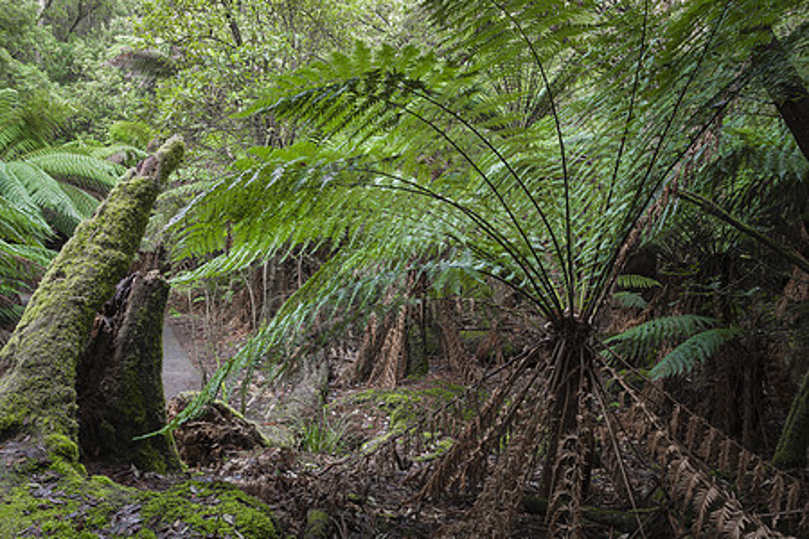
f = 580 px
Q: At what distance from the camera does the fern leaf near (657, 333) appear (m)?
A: 3.72 meters
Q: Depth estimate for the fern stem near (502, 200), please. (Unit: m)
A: 2.60 meters
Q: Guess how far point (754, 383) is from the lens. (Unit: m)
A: 3.79 meters
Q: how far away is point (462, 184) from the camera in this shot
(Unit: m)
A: 3.00 meters
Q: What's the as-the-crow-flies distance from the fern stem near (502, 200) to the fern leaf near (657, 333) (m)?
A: 1.78 meters
